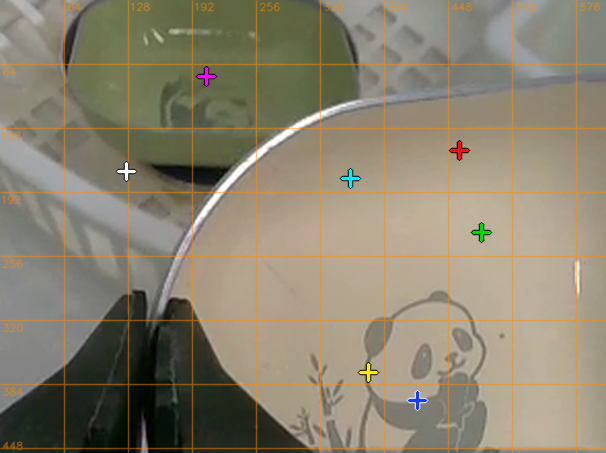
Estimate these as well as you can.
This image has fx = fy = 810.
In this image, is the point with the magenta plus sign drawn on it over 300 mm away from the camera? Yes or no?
Yes
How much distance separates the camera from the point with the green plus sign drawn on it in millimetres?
179 mm
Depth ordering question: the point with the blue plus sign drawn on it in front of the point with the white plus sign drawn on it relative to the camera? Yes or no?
Yes
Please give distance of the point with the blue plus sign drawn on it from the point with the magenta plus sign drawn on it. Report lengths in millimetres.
293 mm
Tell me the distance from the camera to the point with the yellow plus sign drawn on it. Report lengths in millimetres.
168 mm
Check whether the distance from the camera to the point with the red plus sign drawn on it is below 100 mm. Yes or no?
No
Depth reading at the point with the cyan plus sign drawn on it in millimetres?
161 mm
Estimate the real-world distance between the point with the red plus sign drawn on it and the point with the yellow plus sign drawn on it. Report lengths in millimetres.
49 mm
